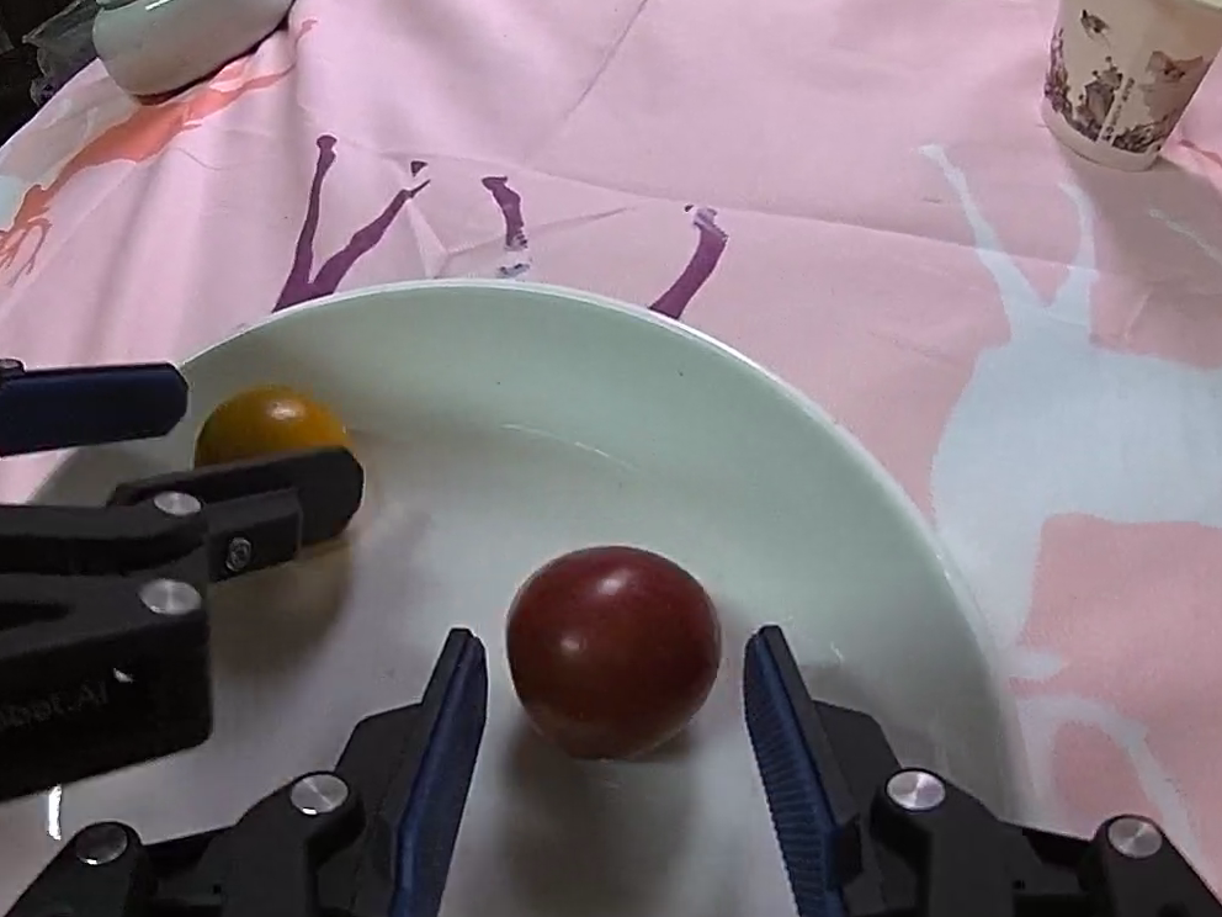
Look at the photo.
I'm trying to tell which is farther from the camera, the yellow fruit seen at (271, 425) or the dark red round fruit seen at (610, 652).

The yellow fruit.

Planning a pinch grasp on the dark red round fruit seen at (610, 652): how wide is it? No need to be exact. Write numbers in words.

Four centimetres.

